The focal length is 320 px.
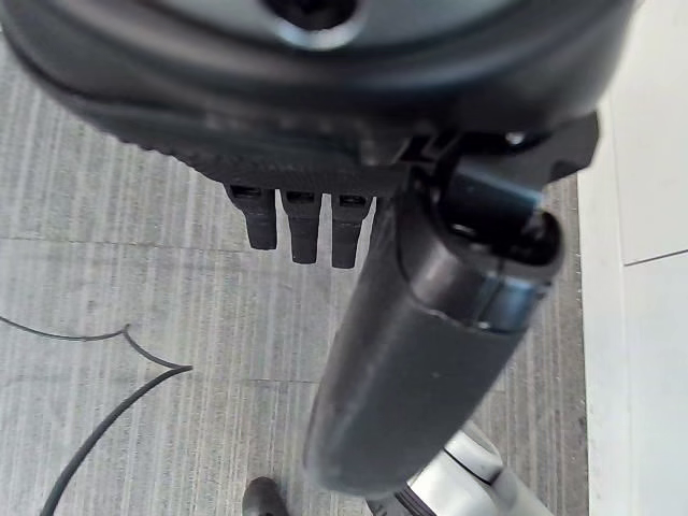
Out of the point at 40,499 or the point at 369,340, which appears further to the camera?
the point at 40,499

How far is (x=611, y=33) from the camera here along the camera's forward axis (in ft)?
0.142

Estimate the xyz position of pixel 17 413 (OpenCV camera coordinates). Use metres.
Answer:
(-0.583, 0.244, 0.543)

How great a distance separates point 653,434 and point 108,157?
101.1 centimetres

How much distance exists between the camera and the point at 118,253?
1.917 feet

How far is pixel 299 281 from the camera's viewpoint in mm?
608

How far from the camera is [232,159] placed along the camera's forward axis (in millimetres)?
65

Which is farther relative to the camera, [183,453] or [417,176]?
[183,453]

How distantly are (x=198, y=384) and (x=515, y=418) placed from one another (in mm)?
565

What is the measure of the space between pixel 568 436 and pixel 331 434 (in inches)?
27.11

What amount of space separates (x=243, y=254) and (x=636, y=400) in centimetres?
69.5

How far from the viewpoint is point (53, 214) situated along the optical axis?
580mm

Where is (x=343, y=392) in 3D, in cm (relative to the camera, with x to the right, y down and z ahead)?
(-0.3, 2.6, 6.9)

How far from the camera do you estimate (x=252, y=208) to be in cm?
12.8

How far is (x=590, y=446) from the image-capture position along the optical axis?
601mm

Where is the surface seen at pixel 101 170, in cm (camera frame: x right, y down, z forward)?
(-47.4, -18.4, 59.7)

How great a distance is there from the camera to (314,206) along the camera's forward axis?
0.412 ft

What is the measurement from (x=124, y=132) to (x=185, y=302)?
60.5 centimetres

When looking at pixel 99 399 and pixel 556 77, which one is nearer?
pixel 556 77

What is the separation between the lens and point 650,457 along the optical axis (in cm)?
47.4

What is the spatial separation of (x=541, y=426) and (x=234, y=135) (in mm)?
701
